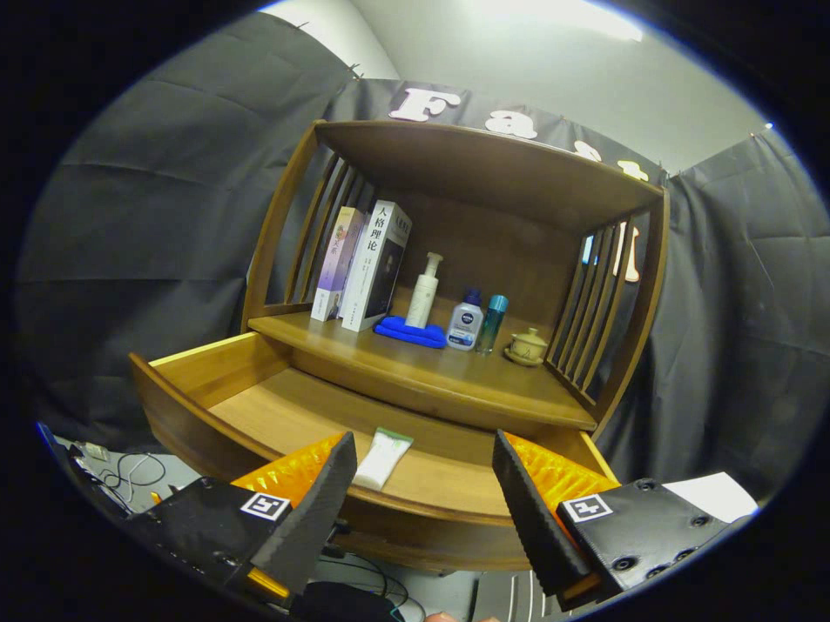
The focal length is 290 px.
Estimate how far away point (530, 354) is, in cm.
54.6
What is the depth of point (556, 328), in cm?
62.7
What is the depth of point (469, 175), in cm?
46.2
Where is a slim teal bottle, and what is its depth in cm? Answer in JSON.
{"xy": [497, 305], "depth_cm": 55.4}
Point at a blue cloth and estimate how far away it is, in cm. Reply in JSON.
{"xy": [393, 327], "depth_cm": 52.1}
